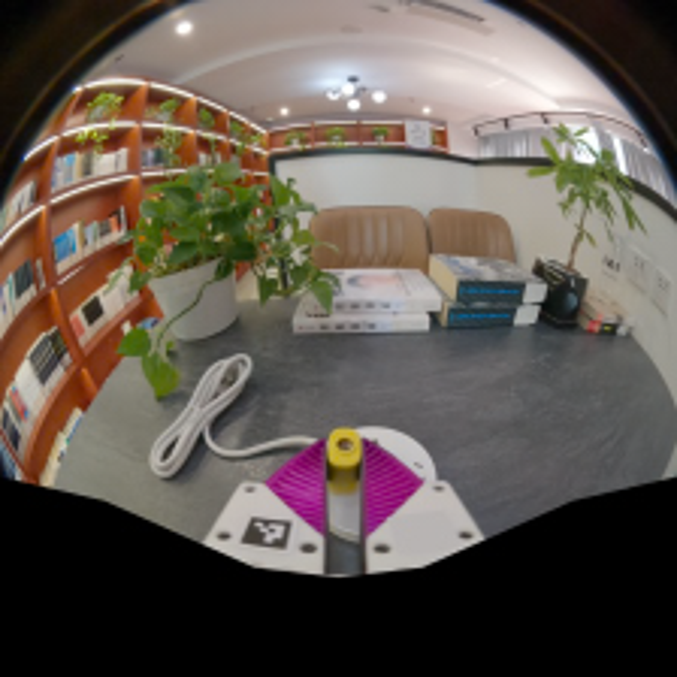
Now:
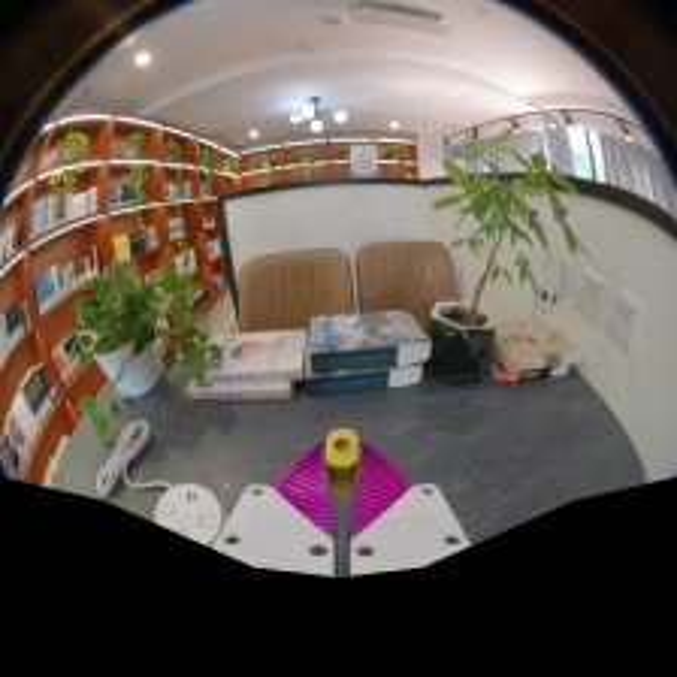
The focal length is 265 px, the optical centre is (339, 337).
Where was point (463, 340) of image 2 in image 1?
[570, 286]
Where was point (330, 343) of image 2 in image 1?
[471, 273]
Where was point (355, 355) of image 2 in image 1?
[493, 286]
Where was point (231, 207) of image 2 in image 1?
[283, 167]
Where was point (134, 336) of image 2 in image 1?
[221, 254]
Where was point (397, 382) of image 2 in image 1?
[520, 320]
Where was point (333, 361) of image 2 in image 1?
[476, 291]
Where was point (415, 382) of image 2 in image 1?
[533, 322]
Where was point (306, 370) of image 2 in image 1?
[448, 299]
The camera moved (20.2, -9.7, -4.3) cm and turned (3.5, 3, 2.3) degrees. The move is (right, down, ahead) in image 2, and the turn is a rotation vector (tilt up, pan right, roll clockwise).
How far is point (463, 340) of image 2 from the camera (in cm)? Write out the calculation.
In image 1: (570, 286)
Lens distortion: too large to triangulate
Depth ≈ 40.8 cm
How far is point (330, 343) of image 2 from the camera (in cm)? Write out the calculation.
In image 1: (471, 273)
Lens distortion: too large to triangulate
Depth ≈ 44.3 cm
